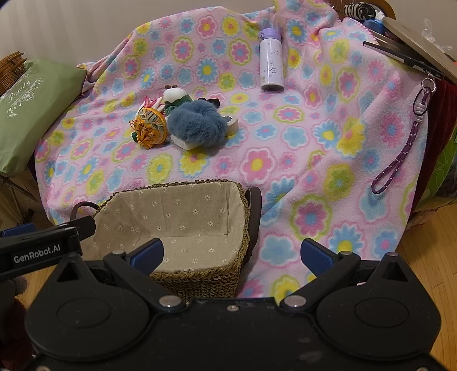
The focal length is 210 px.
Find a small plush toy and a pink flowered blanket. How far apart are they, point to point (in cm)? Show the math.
Small plush toy: at (196, 121), depth ≈ 32.5 cm
Pink flowered blanket: at (314, 143), depth ≈ 35.4 cm
Difference across the image ≈ 20.5 cm
Depth difference = 35.4 - 32.5 = 2.9 cm
Distance = √(difference across the image² + depth difference²) = √(20.5² + 2.9²) = 20.7 cm
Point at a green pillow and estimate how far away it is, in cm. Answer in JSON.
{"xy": [64, 83], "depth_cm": 46.6}
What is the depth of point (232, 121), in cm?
39.8
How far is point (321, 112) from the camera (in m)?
0.405
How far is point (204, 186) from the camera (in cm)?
34.1
